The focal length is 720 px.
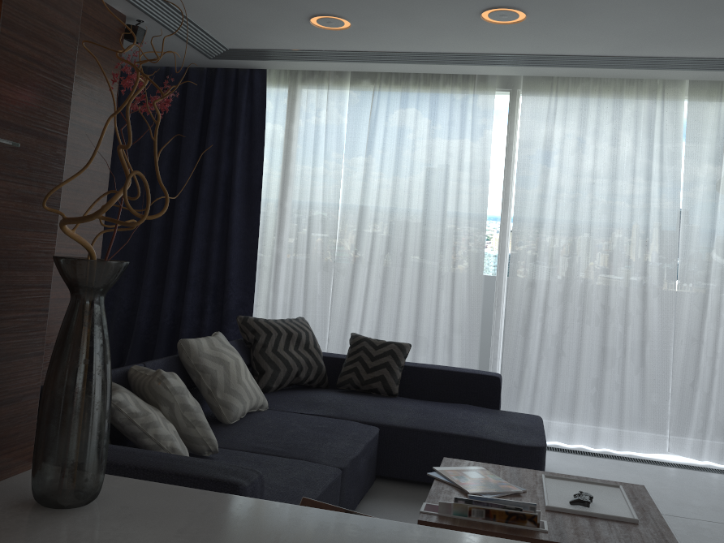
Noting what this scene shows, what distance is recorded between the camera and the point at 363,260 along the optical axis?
17.7ft

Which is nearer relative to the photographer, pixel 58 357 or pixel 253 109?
pixel 58 357

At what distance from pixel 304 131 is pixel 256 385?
238 cm

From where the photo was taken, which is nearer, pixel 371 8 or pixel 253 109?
pixel 371 8

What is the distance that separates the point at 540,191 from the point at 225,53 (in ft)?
8.08

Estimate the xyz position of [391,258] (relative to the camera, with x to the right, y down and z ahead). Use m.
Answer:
(0.22, -0.10, 5.30)

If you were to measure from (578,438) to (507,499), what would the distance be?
2620mm

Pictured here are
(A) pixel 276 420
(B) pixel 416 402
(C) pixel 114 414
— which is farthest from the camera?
(B) pixel 416 402

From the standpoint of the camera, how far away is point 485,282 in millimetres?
5274

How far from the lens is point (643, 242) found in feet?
16.0

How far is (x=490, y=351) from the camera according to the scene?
526 cm

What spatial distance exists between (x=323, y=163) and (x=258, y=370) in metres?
1.82

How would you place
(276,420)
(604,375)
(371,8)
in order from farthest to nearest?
(604,375) → (371,8) → (276,420)

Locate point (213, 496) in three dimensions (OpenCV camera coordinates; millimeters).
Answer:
(-222, 336, 1102)

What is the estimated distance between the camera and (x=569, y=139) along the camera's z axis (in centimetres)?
504

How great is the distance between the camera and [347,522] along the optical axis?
1.04m

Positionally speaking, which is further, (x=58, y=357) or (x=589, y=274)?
(x=589, y=274)

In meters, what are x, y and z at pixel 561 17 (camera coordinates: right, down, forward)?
(1.09, -1.38, 3.82)

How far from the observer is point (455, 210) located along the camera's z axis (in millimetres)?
5183

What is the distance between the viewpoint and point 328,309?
17.8ft

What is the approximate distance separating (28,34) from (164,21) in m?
3.71

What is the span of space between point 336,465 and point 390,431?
0.82m

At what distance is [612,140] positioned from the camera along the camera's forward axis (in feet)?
16.1
